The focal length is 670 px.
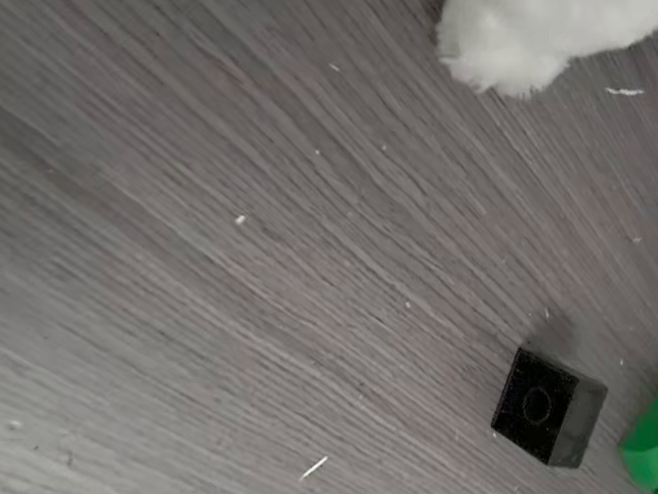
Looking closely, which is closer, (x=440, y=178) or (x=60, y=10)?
(x=60, y=10)

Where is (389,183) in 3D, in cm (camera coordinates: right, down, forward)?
(2.0, -1.8, 20.5)

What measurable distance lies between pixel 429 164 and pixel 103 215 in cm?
9.6

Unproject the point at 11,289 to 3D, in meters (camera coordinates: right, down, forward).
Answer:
(-0.069, 0.009, 0.163)

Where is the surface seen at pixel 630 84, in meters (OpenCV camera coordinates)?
(0.118, -0.059, 0.249)

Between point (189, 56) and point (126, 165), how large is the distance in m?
0.029

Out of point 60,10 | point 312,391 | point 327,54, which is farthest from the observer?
point 312,391

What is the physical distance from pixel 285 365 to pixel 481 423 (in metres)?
0.090

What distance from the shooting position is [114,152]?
16.7 centimetres

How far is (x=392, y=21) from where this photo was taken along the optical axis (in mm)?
194

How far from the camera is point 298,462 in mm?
211

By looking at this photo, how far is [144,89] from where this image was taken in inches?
6.58

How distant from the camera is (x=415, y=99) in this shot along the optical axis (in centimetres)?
20.3

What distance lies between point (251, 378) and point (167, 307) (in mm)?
32

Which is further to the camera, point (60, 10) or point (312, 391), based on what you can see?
point (312, 391)

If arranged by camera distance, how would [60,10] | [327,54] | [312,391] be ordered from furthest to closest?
[312,391]
[327,54]
[60,10]

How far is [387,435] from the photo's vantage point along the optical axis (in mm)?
226

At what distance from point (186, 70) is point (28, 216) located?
4.8cm

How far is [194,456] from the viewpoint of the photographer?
0.193m

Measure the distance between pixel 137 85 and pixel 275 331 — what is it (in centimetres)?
7.2

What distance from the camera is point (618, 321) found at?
0.915 feet

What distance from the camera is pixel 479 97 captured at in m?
0.216

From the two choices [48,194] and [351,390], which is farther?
[351,390]
